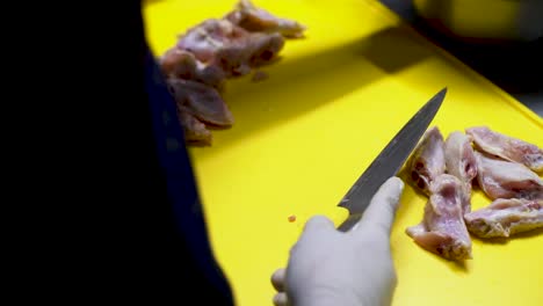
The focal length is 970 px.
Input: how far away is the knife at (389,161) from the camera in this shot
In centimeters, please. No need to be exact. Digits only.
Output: 93
